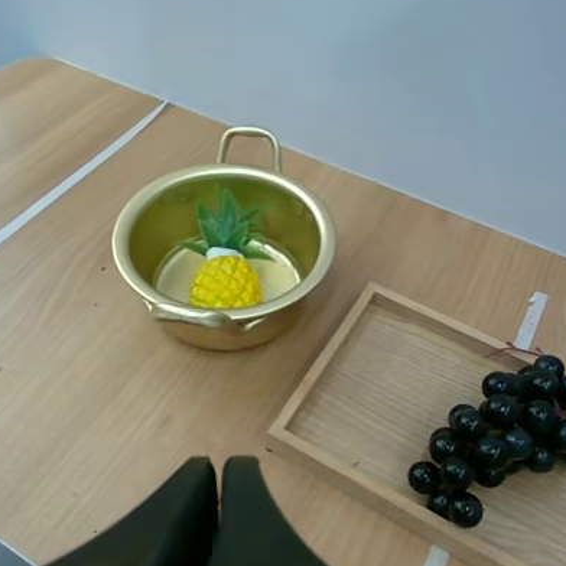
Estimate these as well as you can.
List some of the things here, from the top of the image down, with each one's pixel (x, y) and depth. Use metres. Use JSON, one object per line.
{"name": "gold metal pot", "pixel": [299, 231], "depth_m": 0.466}
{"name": "yellow toy pineapple", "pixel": [227, 279], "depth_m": 0.408}

